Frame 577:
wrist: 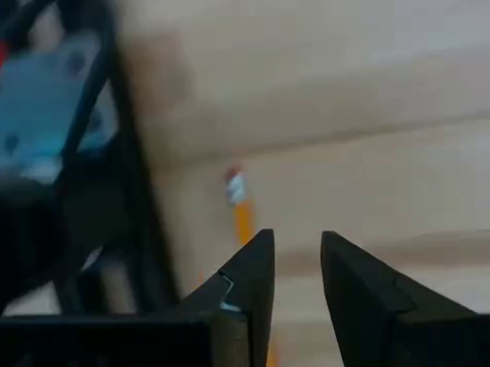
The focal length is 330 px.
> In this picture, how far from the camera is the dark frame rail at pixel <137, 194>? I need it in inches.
7.0 in.
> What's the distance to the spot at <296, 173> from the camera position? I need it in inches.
6.6 in.
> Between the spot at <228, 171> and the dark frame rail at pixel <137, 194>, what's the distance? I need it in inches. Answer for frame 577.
1.9 in.
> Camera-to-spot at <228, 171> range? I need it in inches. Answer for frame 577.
7.0 in.
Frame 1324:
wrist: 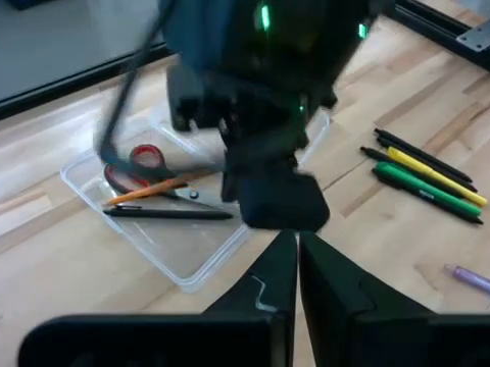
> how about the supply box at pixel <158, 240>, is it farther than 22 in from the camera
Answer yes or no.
No.
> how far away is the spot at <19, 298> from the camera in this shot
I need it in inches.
13.2 in.
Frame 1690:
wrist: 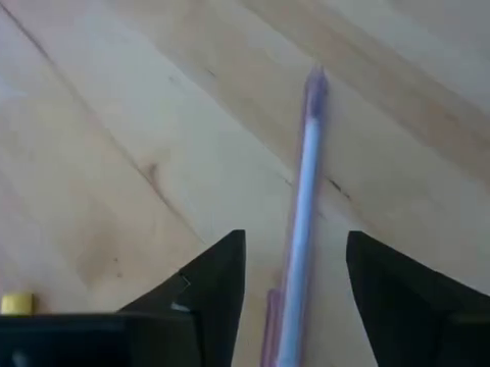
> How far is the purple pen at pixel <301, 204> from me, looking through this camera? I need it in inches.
5.1 in.
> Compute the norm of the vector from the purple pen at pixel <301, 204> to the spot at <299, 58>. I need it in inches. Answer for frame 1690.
2.7 in.
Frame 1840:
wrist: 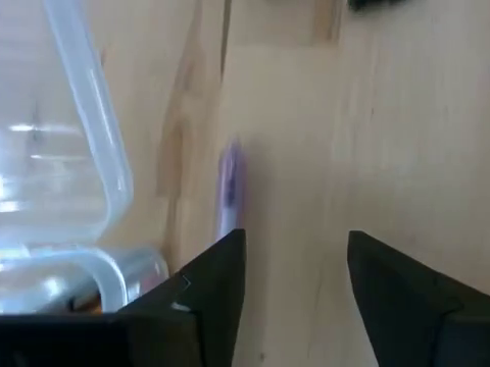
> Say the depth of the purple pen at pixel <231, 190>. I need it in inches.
5.1 in.
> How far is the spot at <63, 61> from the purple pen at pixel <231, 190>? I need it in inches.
3.9 in.
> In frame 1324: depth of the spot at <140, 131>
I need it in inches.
18.4 in.
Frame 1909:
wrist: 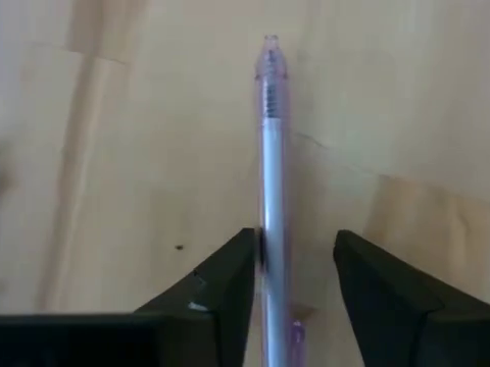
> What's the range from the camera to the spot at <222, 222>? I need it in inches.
3.4 in.
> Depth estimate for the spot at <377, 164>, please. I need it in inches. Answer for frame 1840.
4.5 in.
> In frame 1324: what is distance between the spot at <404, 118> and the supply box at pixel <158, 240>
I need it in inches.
15.4 in.
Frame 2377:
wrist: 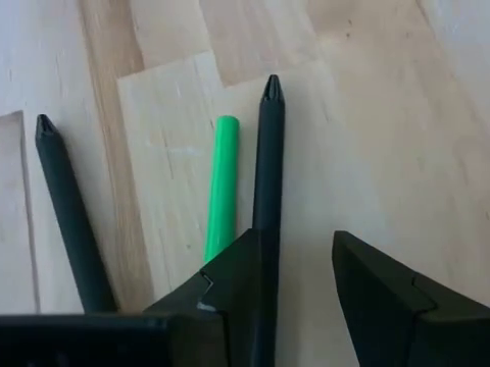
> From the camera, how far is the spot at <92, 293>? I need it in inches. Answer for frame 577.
7.9 in.
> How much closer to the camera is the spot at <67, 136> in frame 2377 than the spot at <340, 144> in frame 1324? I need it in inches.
13.0 in.
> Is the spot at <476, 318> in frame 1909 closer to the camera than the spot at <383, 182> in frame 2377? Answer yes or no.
Yes.
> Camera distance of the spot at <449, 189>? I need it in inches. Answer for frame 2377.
3.9 in.
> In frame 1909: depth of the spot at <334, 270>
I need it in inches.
3.4 in.
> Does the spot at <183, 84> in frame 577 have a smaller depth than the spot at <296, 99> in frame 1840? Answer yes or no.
No.
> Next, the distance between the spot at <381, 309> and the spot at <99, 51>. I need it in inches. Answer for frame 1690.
6.6 in.
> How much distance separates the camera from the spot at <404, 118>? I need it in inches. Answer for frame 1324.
19.2 in.
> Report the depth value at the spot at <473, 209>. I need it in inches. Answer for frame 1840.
4.2 in.
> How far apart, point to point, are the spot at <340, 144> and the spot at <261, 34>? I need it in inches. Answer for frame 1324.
12.7 in.
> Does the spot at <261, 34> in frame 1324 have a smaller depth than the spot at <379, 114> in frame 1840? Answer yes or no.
No.
